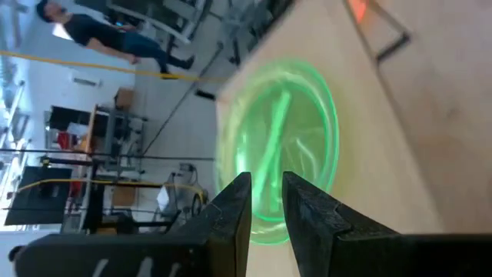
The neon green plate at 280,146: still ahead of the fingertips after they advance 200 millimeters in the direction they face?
No
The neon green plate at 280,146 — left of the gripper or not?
No
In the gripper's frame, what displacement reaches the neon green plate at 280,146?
Right by 18 millimeters, down by 22 millimeters, forward by 102 millimeters
